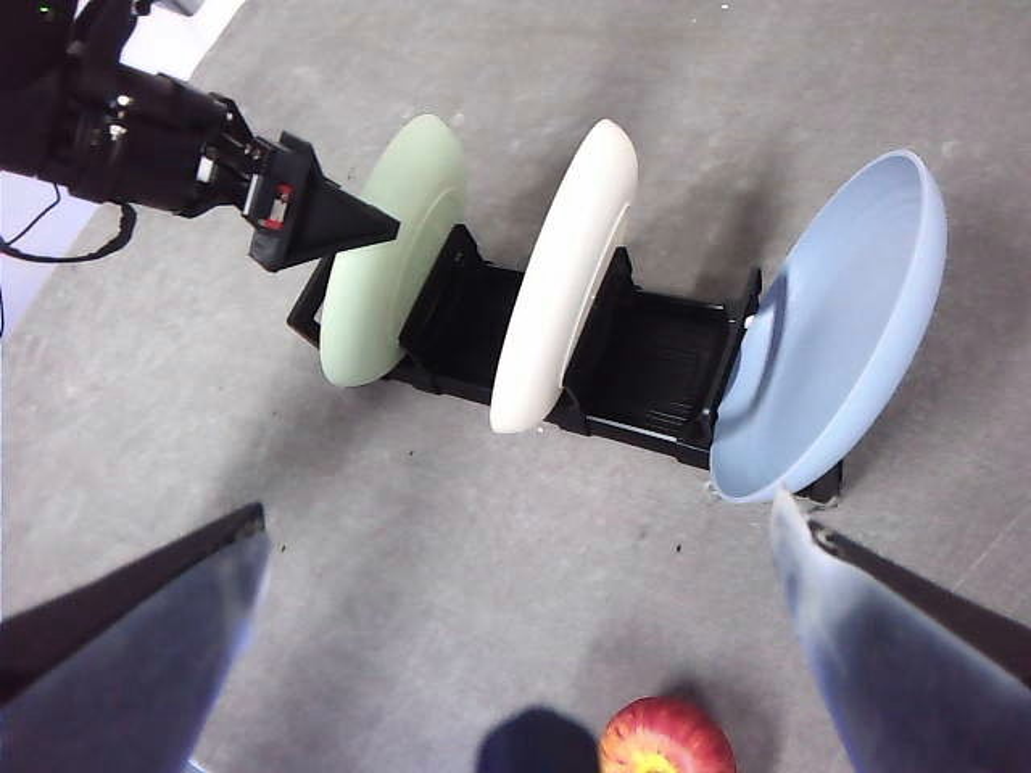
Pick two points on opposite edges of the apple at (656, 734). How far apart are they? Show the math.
Real span ≈ 6.2 cm
Edges: (601, 734), (725, 734)
Apparent span = 725 − 601 = 124 px
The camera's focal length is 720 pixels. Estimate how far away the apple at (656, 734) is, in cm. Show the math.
Depth = focal length × real span / apparent span = 720 × 6.2 / 124 = 36.0 cm
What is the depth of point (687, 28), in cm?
65.9
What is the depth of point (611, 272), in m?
0.477
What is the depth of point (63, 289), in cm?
80.7
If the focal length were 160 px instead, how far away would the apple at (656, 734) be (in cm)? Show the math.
Depth = focal length × real span / apparent span = 160 × 6.2 / 124 = 8.0 cm
